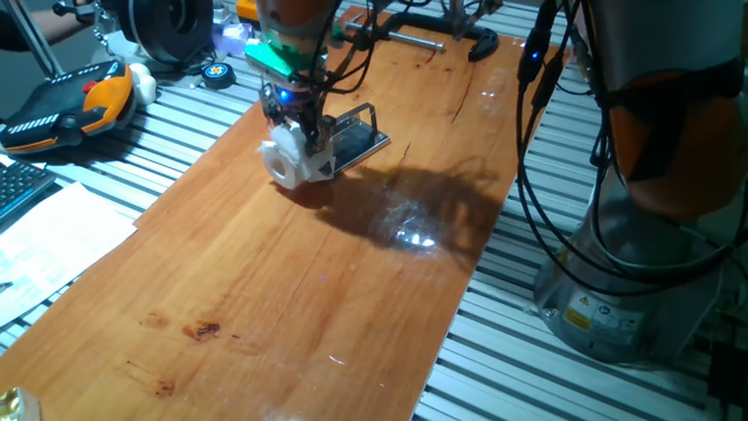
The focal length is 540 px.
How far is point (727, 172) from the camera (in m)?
0.48
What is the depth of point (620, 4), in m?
0.47
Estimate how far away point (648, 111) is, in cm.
48.4
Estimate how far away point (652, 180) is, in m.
0.50
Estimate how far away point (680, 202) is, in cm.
49.9
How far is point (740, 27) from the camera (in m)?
0.45
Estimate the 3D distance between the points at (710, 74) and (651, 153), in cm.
8.0
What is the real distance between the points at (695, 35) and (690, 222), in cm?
17.2
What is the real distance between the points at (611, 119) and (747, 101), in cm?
10.8
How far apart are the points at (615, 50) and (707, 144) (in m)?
0.12
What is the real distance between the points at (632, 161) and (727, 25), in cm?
13.4
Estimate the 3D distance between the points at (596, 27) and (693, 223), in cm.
20.7
